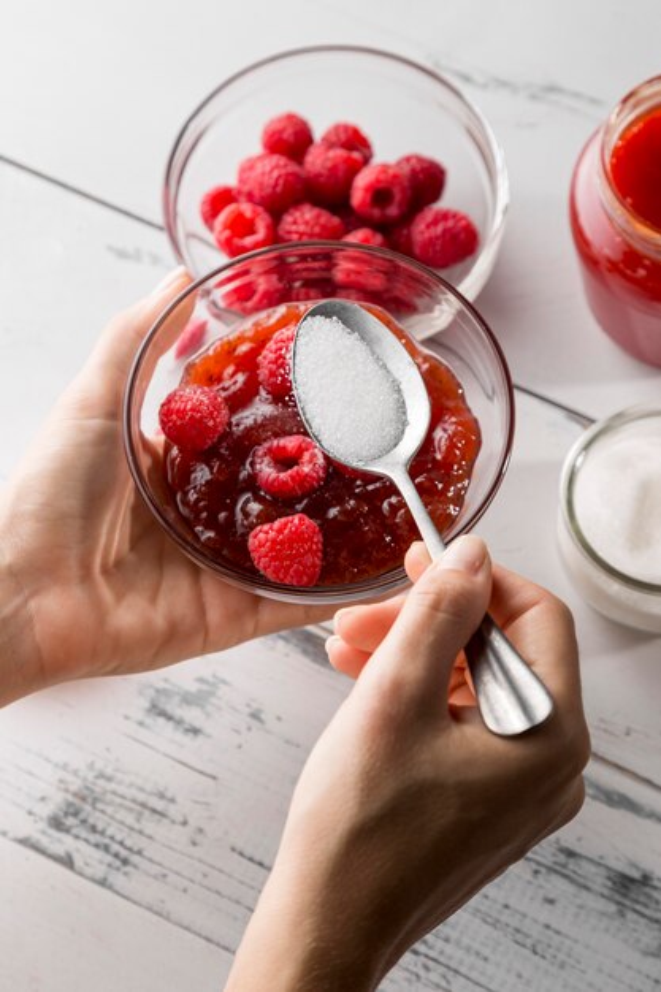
### What's the actual width across the glass bowl of raspberry jam at (273, 430)? Answer in a sentence.
The width across the glass bowl of raspberry jam at (273, 430) works out to 4.6 in.

### how wide would u say the raspberry at (289, 466) is
Answer in a sentence.
From the image, the width of the raspberry at (289, 466) is estimated at 0.8 in.

### Estimate how far from the lens the raspberry at (289, 466) is. Answer in a sentence.
The raspberry at (289, 466) is at a depth of 22.5 in.

### Quick check: width of the glass bowl at (308, 286)? Answer in a sentence.
The true width of the glass bowl at (308, 286) is 4.7 in.

